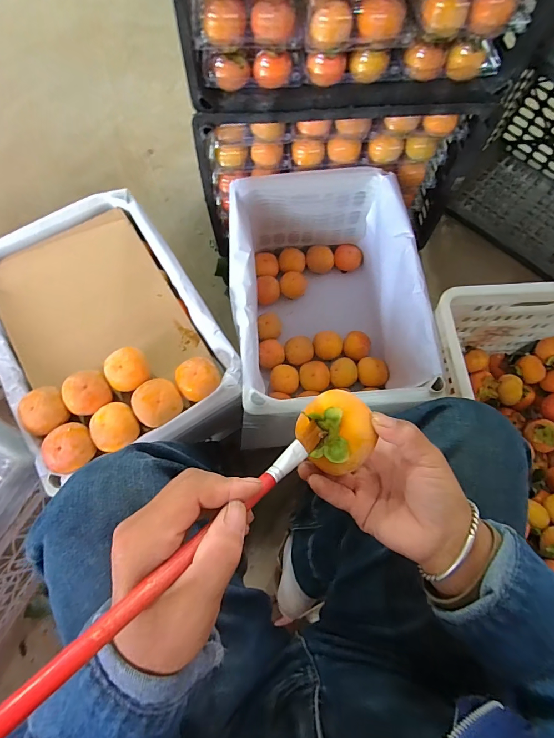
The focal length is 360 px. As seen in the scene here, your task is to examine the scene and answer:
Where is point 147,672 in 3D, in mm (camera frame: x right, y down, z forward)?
(-65, 153, 182)

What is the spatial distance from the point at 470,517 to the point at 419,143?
618 mm

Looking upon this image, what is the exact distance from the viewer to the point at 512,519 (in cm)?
35.3

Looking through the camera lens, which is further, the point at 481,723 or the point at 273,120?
the point at 273,120

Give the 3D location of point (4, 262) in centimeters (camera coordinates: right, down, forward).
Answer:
(-43.7, -17.2, 58.0)

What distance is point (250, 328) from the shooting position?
0.533m

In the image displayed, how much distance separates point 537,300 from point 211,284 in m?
0.620

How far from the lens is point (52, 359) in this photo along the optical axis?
55.7 centimetres

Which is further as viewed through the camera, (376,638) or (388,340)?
(388,340)

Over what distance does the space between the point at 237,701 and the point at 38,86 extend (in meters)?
1.497

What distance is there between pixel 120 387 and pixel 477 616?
443mm

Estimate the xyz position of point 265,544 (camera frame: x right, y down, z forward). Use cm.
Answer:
(-2.2, 32.1, 66.1)

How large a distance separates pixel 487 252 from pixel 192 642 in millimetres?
946

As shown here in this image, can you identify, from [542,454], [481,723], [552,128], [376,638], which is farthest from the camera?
[552,128]

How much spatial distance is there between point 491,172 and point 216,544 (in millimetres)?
1096

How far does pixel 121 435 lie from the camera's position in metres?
0.456

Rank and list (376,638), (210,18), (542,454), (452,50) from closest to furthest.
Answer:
(376,638) → (210,18) → (452,50) → (542,454)

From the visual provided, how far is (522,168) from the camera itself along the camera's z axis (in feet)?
3.004

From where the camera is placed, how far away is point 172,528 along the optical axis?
0.619 ft

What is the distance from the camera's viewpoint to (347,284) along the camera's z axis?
0.800m

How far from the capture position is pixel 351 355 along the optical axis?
710 mm

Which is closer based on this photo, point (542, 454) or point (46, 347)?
point (46, 347)

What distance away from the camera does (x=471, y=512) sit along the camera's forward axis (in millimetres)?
260
